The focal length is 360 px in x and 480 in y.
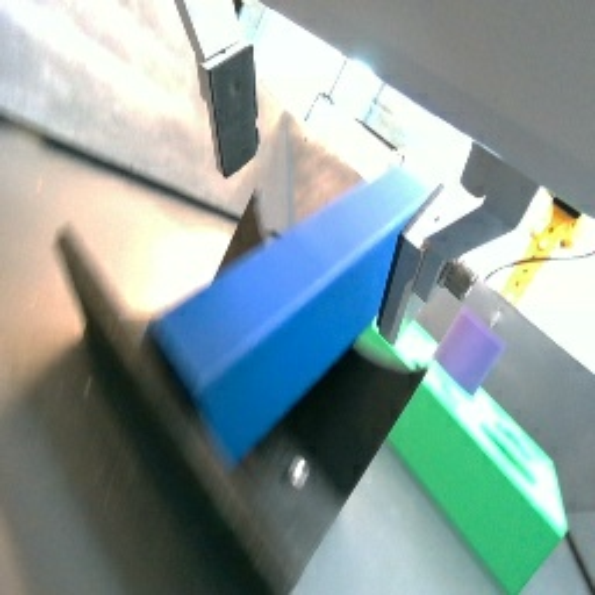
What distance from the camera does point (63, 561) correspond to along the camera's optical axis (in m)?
0.097

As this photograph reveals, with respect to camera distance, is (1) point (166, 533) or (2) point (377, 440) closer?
(1) point (166, 533)

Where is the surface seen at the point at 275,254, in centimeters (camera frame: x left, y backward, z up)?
(0.6, -14.3, 1.3)

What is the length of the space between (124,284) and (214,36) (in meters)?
0.118

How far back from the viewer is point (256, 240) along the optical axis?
0.208 metres

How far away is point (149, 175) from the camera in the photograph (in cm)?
36.0

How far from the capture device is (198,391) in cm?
10.5

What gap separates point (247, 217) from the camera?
211mm

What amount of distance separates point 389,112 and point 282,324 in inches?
99.85

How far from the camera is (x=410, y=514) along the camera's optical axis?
23.4 centimetres

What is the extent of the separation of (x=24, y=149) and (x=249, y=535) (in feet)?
0.863

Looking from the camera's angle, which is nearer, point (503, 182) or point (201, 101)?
point (503, 182)

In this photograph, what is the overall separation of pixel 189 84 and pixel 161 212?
0.167 m

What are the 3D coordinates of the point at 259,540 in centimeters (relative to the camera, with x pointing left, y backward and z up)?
(0.8, -9.2, -4.7)

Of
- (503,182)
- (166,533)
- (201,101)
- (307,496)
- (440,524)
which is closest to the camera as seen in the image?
(503,182)

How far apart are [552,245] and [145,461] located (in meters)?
0.633

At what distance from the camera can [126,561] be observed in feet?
0.351

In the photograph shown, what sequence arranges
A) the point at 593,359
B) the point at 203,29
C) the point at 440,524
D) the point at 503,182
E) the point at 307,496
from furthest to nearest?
1. the point at 593,359
2. the point at 440,524
3. the point at 307,496
4. the point at 203,29
5. the point at 503,182

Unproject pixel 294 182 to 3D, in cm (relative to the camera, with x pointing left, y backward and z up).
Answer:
(-0.6, -68.0, 16.2)

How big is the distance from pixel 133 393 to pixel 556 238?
2.099 ft

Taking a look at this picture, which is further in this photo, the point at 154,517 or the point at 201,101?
the point at 201,101

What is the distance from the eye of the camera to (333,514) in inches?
6.79

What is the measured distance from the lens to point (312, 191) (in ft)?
2.182
